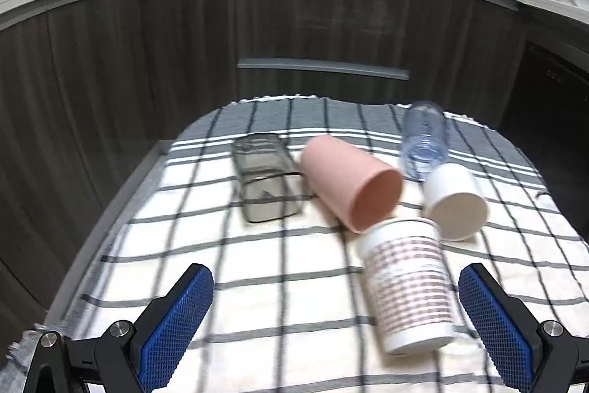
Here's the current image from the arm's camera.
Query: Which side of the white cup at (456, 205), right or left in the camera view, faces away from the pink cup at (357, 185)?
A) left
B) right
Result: B) right
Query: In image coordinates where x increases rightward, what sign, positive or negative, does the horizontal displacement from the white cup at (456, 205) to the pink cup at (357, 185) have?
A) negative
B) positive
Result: A) negative
